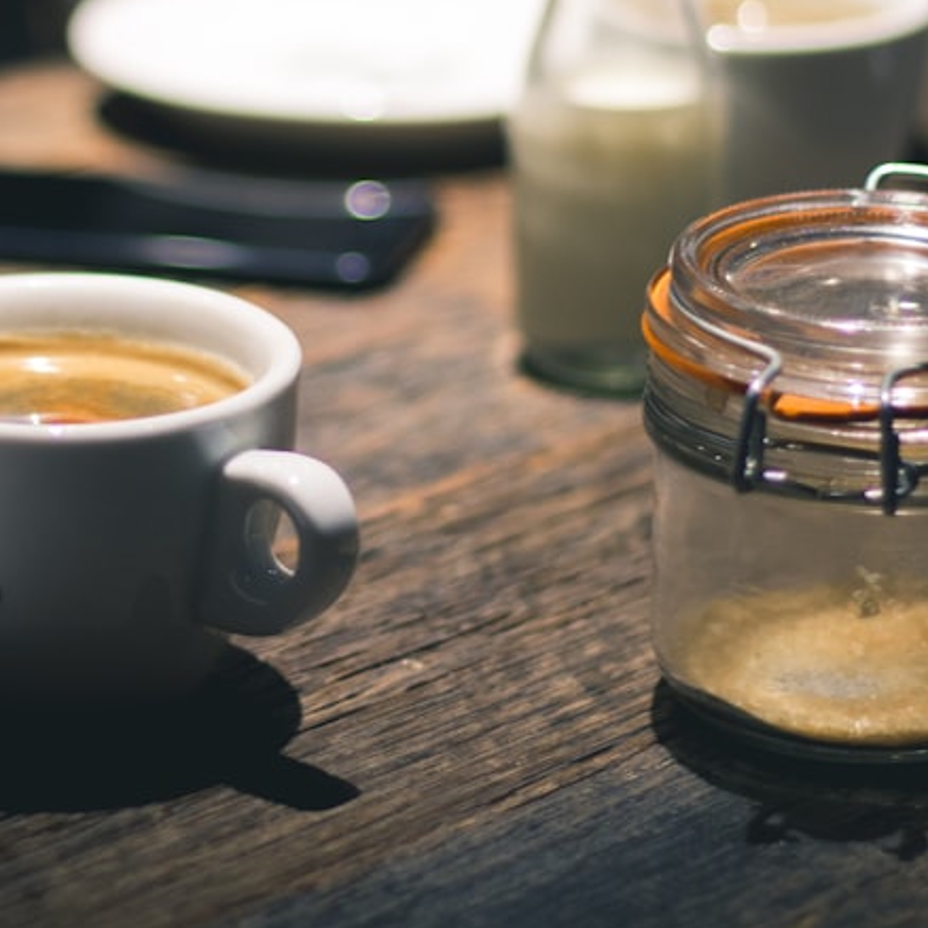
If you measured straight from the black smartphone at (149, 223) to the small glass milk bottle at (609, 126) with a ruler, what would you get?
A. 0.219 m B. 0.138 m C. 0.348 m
B
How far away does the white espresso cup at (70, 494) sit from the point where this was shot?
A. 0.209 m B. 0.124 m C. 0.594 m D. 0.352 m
C
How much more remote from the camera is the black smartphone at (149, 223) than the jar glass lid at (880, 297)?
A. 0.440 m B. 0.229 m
B
